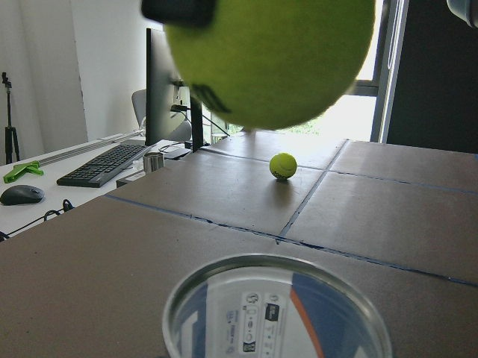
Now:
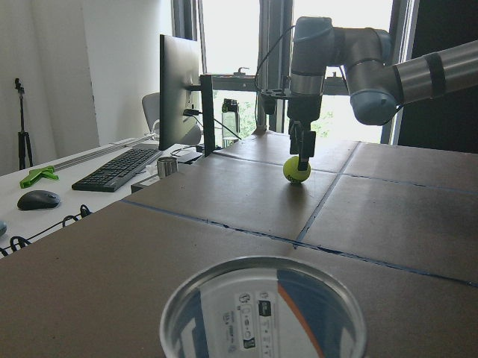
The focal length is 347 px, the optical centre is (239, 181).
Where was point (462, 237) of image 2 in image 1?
[444, 233]
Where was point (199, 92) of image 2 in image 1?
[187, 88]
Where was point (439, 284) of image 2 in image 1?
[419, 279]
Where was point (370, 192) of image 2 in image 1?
[355, 189]
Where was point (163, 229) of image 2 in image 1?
[145, 224]
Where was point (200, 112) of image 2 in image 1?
[188, 108]
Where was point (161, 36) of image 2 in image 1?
[148, 30]
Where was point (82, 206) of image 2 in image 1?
[65, 201]
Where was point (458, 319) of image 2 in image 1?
[435, 313]
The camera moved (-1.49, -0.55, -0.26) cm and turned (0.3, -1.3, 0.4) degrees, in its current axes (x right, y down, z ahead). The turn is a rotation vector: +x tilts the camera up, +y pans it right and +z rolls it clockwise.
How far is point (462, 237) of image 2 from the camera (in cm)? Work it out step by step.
Match in image 1: (444, 233)
Lens distortion: small
With the camera's turn undone = (444, 233) rotated by (-0.3, 1.3, -0.4) degrees = (455, 234)
Shift in x = 455 - 462 = -7 px, too small to triangulate
Depth by eye: about 60.9 cm
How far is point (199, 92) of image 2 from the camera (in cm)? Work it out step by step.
Match in image 1: (187, 88)
Lens distortion: small
With the camera's turn undone = (187, 88) rotated by (-0.3, 1.3, -0.4) degrees = (194, 91)
Shift in x = 194 - 199 = -5 px, too small to triangulate
Depth by eye: about 134.6 cm
